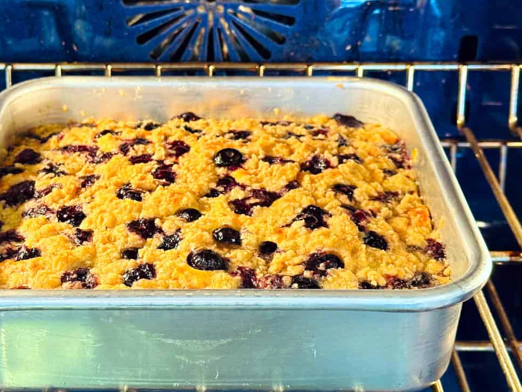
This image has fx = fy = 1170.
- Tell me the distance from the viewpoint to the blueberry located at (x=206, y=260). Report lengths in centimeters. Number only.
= 48.6
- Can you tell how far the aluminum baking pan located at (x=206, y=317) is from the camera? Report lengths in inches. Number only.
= 17.3
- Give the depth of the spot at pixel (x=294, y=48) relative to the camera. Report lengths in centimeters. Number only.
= 61.6
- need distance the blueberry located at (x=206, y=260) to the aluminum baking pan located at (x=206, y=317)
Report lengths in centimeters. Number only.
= 5.2
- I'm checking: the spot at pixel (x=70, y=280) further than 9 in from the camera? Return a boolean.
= true
